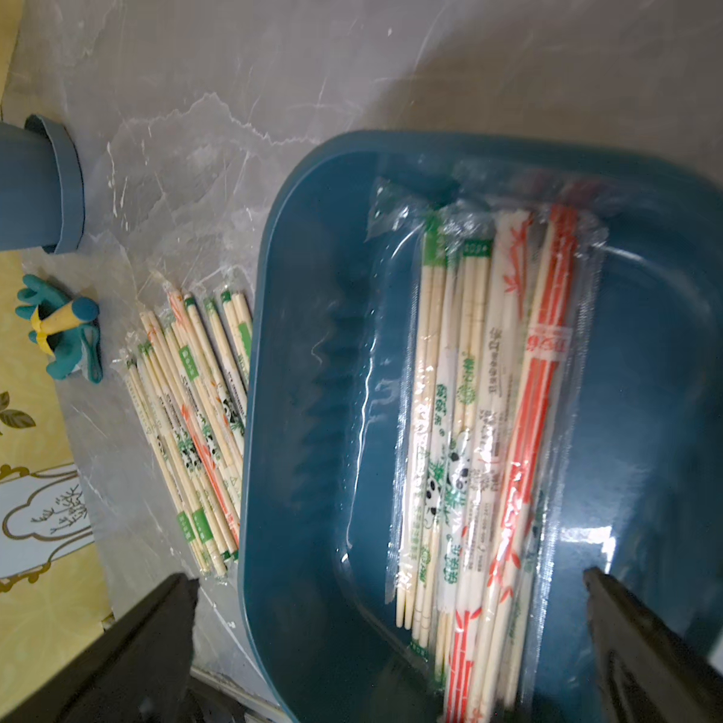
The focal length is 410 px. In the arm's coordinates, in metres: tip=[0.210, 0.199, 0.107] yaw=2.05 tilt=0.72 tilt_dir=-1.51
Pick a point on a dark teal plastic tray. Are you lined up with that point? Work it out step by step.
Dark teal plastic tray: at (704, 393)
Going straight down, the gripper lands at: (511, 467)
Gap right in the image ≈ 0.054 m
Gap up in the image ≈ 0.035 m
Image right, in the arm's axes = (cos(yaw), sin(yaw)) = (cos(2.05), sin(2.05)) = (-0.461, 0.887)
Image up, in the arm's axes = (-sin(yaw), cos(yaw)) = (-0.887, -0.461)
Move = gap right · image right + gap up · image up = 0.054 · (-0.461, 0.887) + 0.035 · (-0.887, -0.461) = (-0.056, 0.032) m
New position = tip + move = (0.210, 0.199) + (-0.056, 0.032) = (0.154, 0.231) m
Length of the move = √((-0.056)² + 0.032²) = 0.064 m
Lined up (within 0.02 m)? 0.064 ≥ 0.02, so no
